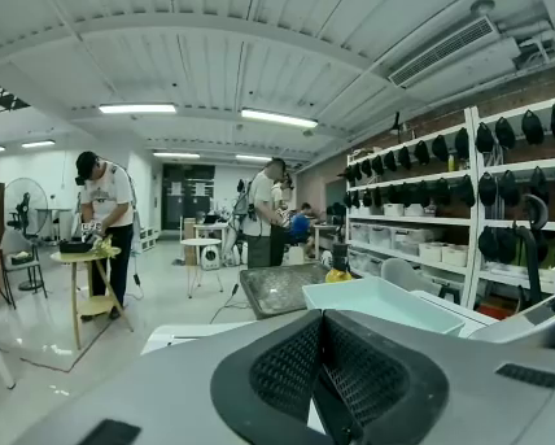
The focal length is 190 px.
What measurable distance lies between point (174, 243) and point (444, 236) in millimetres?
6525

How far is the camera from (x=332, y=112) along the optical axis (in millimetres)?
3384

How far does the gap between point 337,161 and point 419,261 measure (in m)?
3.511

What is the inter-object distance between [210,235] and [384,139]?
159.90 inches

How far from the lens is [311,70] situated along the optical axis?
2.265 metres

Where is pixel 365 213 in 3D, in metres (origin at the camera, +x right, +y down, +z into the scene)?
(1.282, -0.132, 2.692)

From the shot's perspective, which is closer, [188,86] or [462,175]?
[462,175]

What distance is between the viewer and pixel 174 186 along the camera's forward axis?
17.448 ft

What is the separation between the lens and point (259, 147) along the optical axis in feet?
17.394

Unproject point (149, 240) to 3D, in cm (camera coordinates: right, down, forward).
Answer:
(-362.6, 51.9, 529.4)

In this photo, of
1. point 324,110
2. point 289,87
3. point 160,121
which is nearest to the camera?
point 289,87

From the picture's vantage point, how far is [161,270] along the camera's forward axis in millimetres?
3470

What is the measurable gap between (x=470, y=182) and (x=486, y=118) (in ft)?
1.986

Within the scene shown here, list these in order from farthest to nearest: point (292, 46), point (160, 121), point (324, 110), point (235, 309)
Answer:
point (160, 121) → point (324, 110) → point (235, 309) → point (292, 46)

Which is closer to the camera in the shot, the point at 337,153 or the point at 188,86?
the point at 188,86

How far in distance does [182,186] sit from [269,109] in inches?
128.60

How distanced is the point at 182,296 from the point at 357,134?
433.4 cm

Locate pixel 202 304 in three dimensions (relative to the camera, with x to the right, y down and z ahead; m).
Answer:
(-0.925, 0.982, 2.306)

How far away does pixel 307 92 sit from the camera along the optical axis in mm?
2814

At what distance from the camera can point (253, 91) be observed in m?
2.903

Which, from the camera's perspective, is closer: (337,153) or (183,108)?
(183,108)

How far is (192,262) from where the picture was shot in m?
3.874

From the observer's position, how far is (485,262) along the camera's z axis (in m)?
1.119
